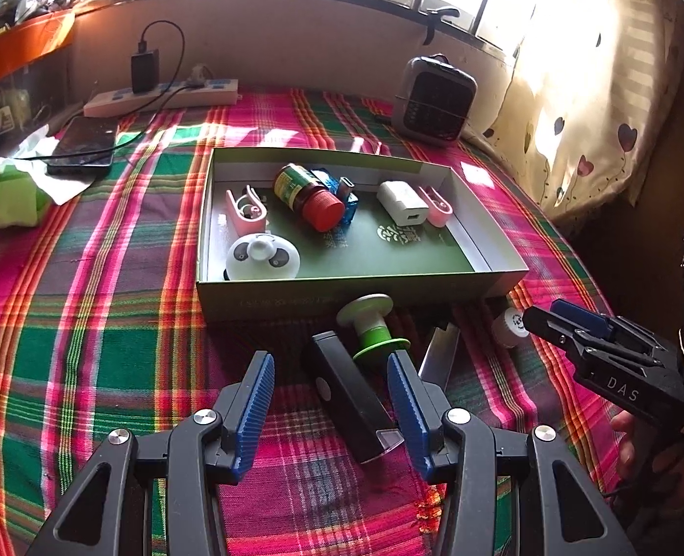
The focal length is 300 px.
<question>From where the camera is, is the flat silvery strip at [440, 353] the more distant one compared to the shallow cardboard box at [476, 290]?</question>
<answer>No.</answer>
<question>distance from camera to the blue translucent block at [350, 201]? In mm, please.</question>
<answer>Roughly 228 mm.</answer>
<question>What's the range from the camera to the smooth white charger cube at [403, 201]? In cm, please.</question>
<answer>Roughly 24.7 cm.</answer>
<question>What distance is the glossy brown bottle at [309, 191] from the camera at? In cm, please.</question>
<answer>Roughly 21.1 cm.</answer>
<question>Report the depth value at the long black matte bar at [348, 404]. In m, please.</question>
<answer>Roughly 0.126 m.</answer>
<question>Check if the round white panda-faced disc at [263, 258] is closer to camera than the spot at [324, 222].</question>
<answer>Yes.</answer>
